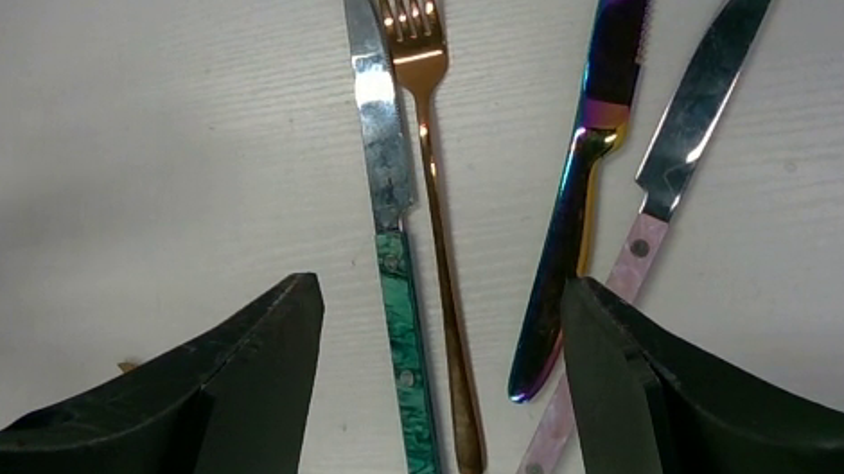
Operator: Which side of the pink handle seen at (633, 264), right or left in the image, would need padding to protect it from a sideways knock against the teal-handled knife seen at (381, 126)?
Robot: left
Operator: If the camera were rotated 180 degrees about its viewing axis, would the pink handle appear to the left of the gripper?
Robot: yes
